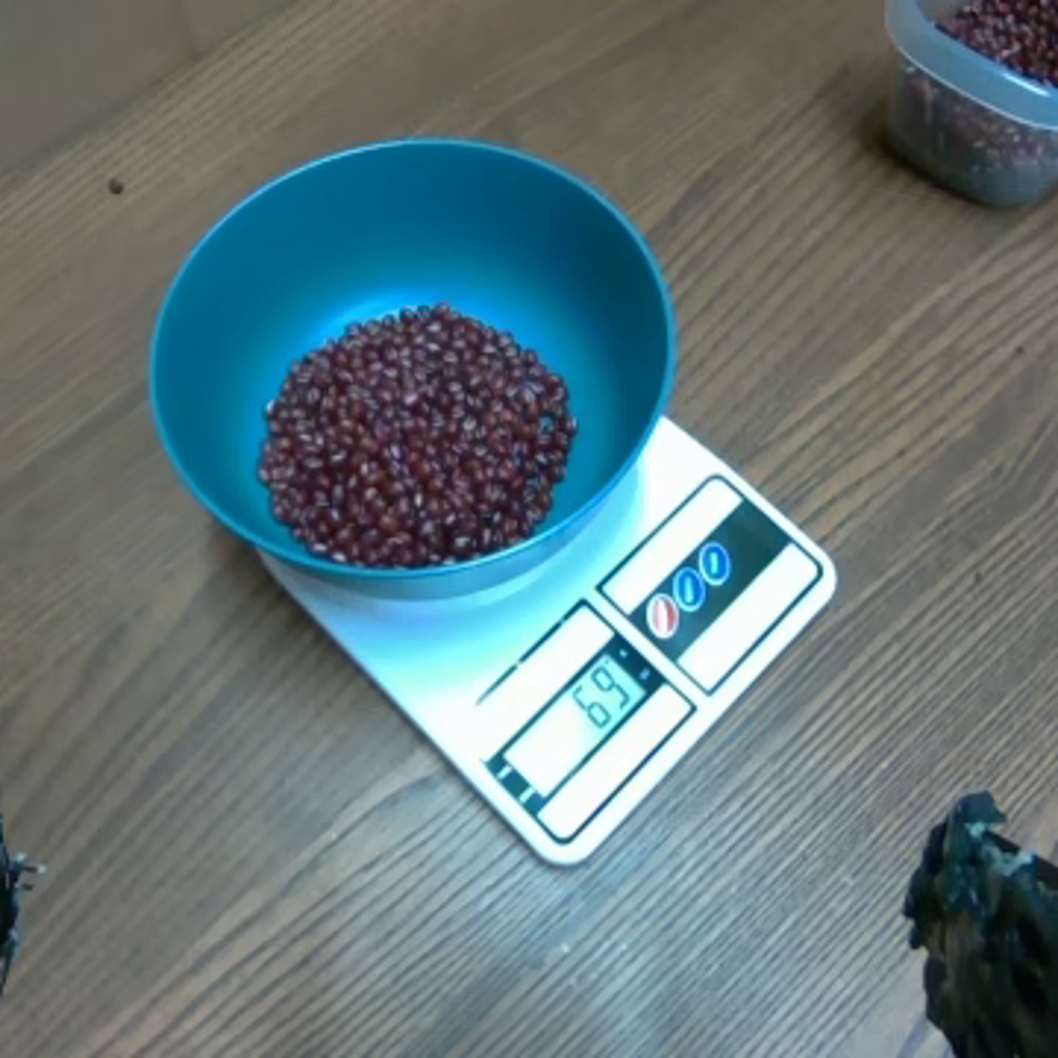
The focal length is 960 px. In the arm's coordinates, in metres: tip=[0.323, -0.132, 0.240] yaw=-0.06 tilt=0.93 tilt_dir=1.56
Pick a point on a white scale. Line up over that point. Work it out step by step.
White scale: at (562, 674)
Spot straight below the gripper: (521, 970)
Error right in the image ≈ 0.016 m
Error up in the image ≈ 0.094 m
Image right, in the arm's axes = (cos(yaw), sin(yaw)) = (cos(-0.06), sin(-0.06)) = (0.998, -0.060)
Image up, in the arm's axes = (-sin(yaw), cos(yaw)) = (0.060, 0.998)
Move = error right × image right + error up × image up = 0.016 × (0.998, -0.060) + 0.094 × (0.060, 0.998) = (0.022, 0.093) m
Target = tip + move = (0.323, -0.132) + (0.022, 0.093) = (0.345, -0.039) m
Distance to move = √(0.022² + 0.093²) = 0.096 m
Lined up before the move (within 0.02 m)? 0.096 ≥ 0.02, so no
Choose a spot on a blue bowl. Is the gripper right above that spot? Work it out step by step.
Blue bowl: at (418, 221)
Spot straight below the gripper: (521, 970)
Error right in the image ≈ -0.032 m
Error up in the image ≈ 0.254 m
Image right, in the arm's axes = (cos(yaw), sin(yaw)) = (cos(-0.06), sin(-0.06)) = (0.998, -0.060)
Image up, in the arm's axes = (-sin(yaw), cos(yaw)) = (0.060, 0.998)
Move = error right × image right + error up × image up = -0.032 × (0.998, -0.060) + 0.254 × (0.060, 0.998) = (-0.017, 0.255) m
Target = tip + move = (0.323, -0.132) + (-0.017, 0.255) = (0.306, 0.123) m
Distance to move = √((-0.017)² + 0.255²) = 0.256 m
Lined up (within 0.02 m)? 0.256 ≥ 0.02, so no
